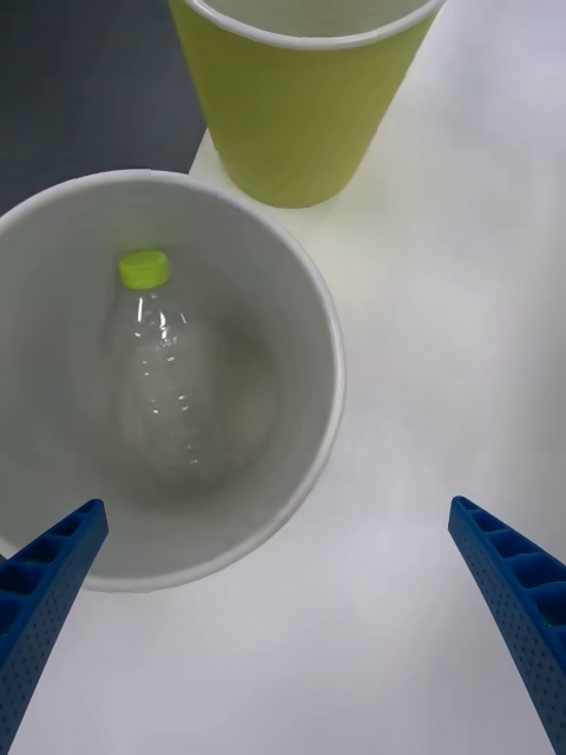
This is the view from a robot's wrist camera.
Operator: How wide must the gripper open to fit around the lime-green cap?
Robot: 3 centimeters
